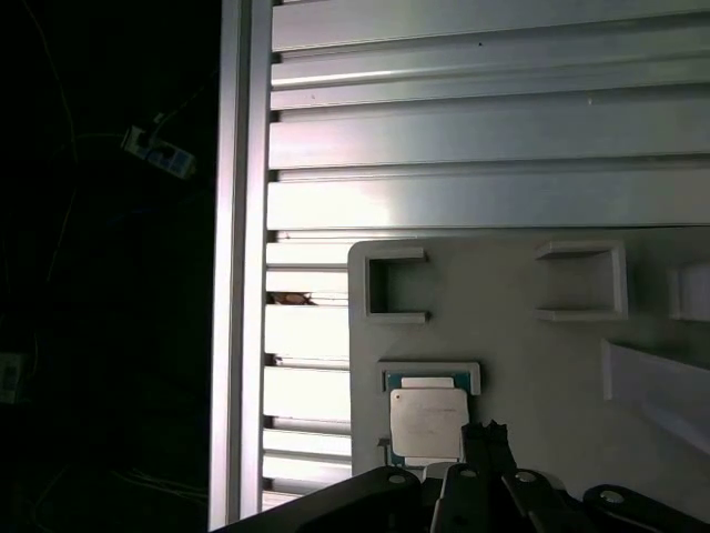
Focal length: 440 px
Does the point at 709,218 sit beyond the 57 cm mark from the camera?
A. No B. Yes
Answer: A.
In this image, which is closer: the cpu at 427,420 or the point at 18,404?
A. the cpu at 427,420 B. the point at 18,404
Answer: A.
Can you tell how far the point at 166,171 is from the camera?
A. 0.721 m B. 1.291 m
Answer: B.
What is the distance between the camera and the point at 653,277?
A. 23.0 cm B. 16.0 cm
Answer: A.
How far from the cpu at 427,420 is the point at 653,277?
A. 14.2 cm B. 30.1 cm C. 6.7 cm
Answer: A.
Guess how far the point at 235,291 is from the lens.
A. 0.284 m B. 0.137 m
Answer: A.
